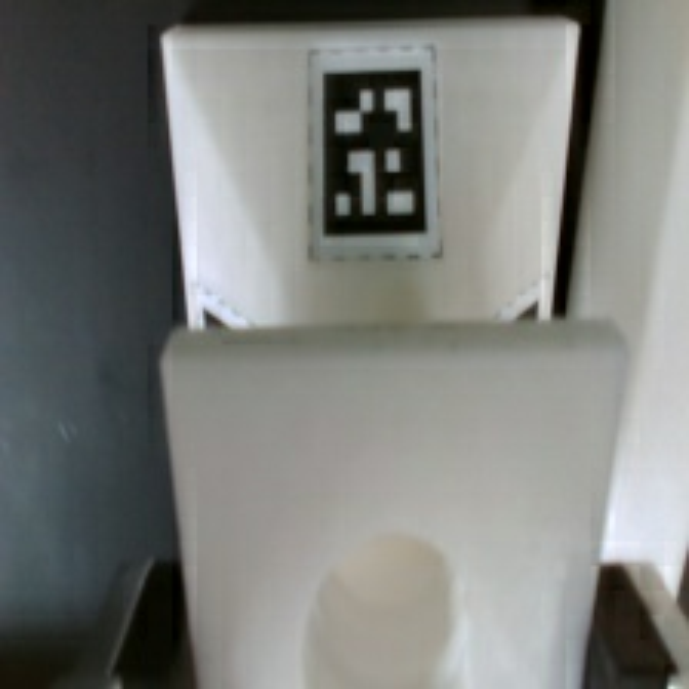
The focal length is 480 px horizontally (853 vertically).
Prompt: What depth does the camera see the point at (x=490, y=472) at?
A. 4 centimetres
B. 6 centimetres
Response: B

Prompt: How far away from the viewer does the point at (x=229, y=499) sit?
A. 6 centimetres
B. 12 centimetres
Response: A

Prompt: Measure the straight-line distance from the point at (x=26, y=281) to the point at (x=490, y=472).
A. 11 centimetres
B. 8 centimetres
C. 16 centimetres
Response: A

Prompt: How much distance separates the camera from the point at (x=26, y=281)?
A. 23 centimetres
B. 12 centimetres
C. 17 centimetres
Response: B

